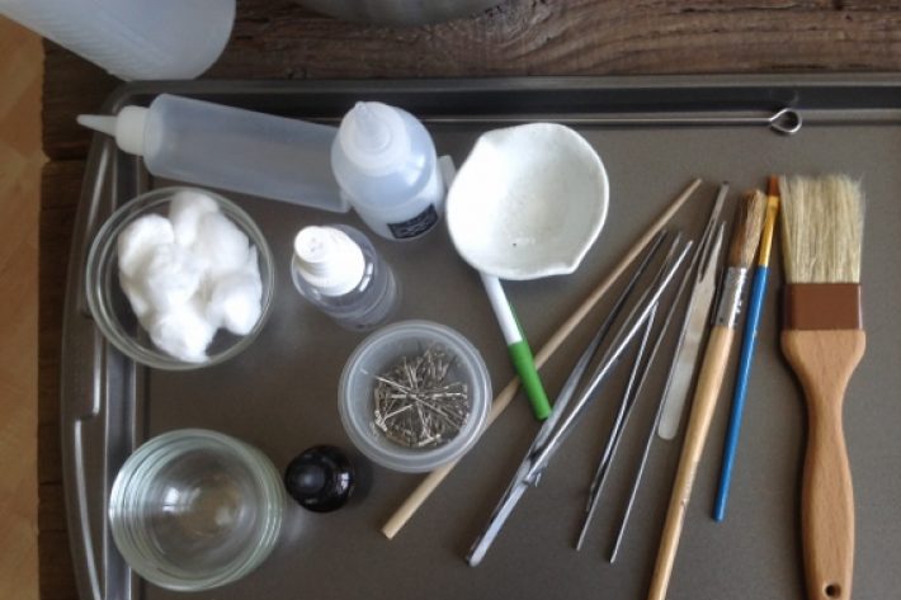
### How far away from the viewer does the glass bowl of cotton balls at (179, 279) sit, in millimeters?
About 535 millimeters from the camera.

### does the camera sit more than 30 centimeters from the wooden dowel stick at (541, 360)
yes

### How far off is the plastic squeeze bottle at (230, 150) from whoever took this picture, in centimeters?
56.7 centimeters, roughly.

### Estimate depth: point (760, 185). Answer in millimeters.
About 570 millimeters.

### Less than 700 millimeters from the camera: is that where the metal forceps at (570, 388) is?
yes

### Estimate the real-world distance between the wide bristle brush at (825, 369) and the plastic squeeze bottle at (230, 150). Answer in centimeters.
Around 30.1 centimeters.

